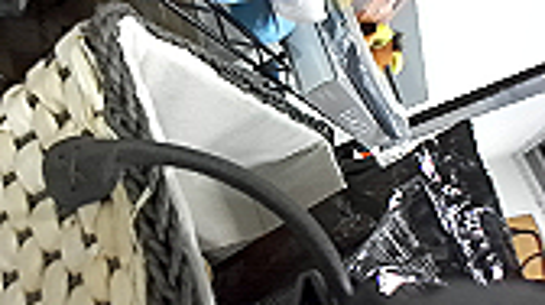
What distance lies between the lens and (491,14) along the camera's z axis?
3.097 ft
